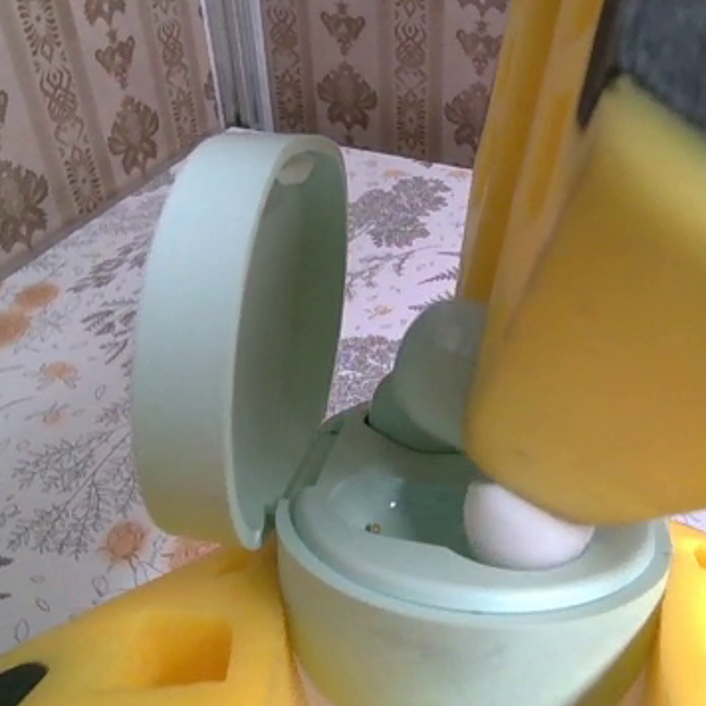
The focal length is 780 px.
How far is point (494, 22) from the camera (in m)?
0.693
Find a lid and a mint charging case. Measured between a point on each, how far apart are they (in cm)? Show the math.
Lid: pixel (217, 326), depth ~ 5.7 cm
Mint charging case: pixel (459, 655), depth ~ 6.0 cm
Difference across the image ~ 3.2 cm
Depth difference = 6.0 - 5.7 = 0.3 cm
Straight-line distance = sqrt(difference across the image**2 + depth difference**2) = sqrt(3.2**2 + 0.3**2) = 3.2 cm
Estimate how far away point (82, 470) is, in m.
0.407
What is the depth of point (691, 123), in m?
0.041
